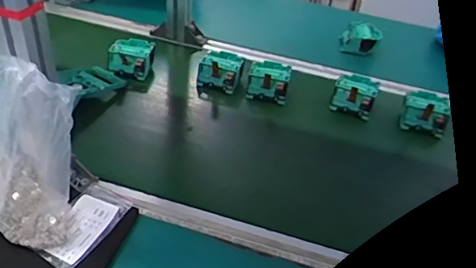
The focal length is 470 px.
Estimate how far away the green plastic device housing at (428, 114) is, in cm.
82.2
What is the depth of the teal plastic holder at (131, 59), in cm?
87.3
